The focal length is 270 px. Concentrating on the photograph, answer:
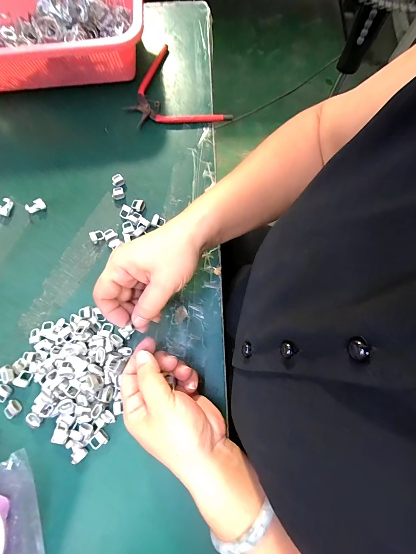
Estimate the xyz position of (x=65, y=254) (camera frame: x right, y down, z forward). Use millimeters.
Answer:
(-177, -28, 334)

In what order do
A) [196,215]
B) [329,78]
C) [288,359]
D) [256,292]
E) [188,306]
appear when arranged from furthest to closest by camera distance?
1. [329,78]
2. [188,306]
3. [196,215]
4. [256,292]
5. [288,359]

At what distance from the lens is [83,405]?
0.277m

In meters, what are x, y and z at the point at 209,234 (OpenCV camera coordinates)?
(0.001, -0.040, 0.253)

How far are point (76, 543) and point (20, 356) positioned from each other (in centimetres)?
19.3

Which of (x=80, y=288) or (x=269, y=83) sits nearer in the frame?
(x=80, y=288)

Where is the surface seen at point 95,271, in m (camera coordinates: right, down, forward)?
(-0.138, -0.006, 0.329)

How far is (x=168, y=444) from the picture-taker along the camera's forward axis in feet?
0.674

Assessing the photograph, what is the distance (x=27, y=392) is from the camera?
296 mm

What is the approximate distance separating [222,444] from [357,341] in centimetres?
15.8

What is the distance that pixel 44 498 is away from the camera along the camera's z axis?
26.8cm

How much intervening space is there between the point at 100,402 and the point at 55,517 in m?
0.114

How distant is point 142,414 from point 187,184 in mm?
274

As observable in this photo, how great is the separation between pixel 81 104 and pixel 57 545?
1.730ft

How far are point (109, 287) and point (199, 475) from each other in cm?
16.6

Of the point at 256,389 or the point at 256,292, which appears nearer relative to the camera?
the point at 256,389

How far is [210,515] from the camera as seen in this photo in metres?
0.204

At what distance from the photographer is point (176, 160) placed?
1.202 feet

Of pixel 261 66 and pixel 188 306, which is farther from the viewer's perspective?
pixel 261 66

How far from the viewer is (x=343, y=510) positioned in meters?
0.155

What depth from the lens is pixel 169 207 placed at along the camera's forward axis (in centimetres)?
34.9

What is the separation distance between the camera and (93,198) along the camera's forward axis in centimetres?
35.5

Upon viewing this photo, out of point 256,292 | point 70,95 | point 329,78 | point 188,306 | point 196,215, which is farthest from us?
point 329,78
